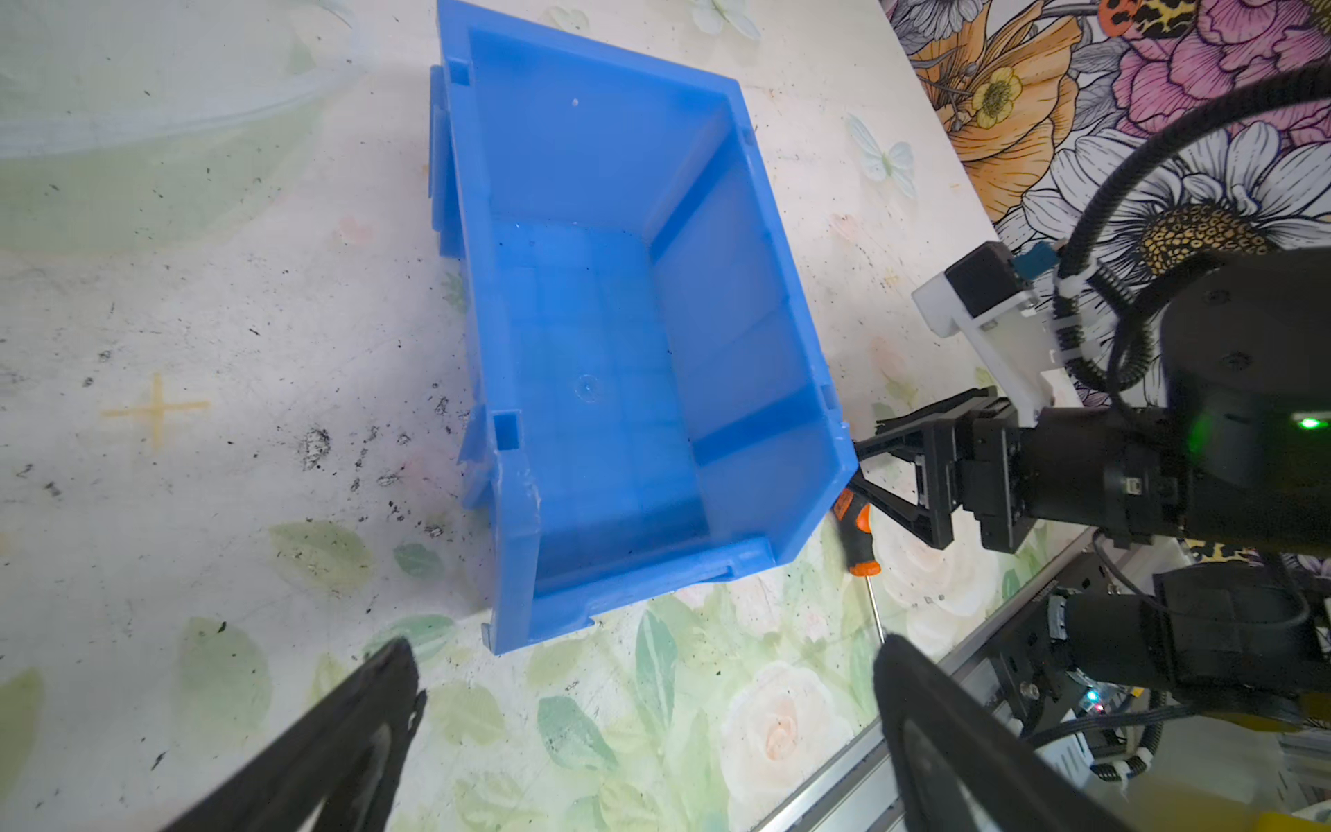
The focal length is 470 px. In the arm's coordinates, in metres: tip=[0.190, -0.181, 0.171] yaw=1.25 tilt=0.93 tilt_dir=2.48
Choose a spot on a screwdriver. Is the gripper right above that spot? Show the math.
Screwdriver: at (862, 559)
Where the gripper would land: (537, 643)
Offset right in the image: about 0.231 m
Offset up in the image: about 0.040 m
Image right, in the arm's axes = (cos(yaw), sin(yaw)) = (cos(1.25), sin(1.25)) = (0.315, 0.949)
Image up, in the arm's axes = (-sin(yaw), cos(yaw)) = (-0.949, 0.315)
Move = offset right * image right + offset up * image up = 0.231 * (0.315, 0.949) + 0.040 * (-0.949, 0.315) = (0.035, 0.232) m
Goal = tip + move = (0.190, -0.181) + (0.035, 0.232) = (0.225, 0.051) m
Distance to move = sqrt(0.035^2 + 0.232^2) = 0.235 m
Lined up (within 0.02 m)? 0.235 >= 0.02, so no
